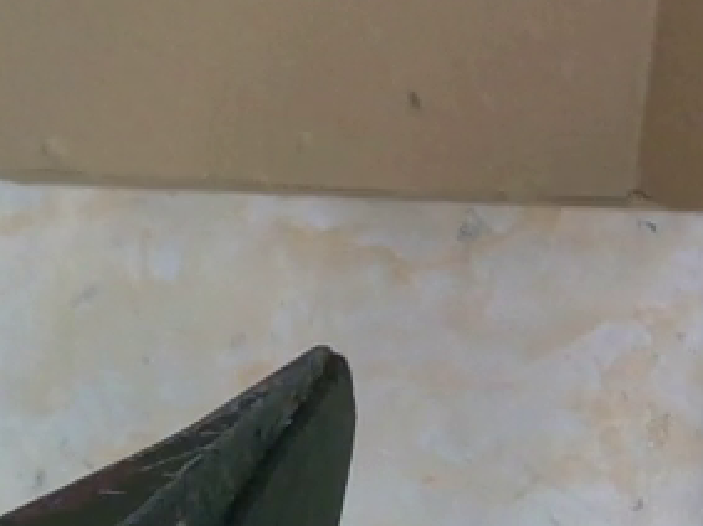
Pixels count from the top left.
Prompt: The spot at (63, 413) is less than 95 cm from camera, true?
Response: yep

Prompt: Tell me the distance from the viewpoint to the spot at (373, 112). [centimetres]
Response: 18.9 cm

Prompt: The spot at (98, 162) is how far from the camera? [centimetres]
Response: 20.7 cm

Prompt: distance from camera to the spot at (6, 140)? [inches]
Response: 8.6 in

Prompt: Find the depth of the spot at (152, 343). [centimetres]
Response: 38.9 cm

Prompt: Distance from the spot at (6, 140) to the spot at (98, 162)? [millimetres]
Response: 21 mm

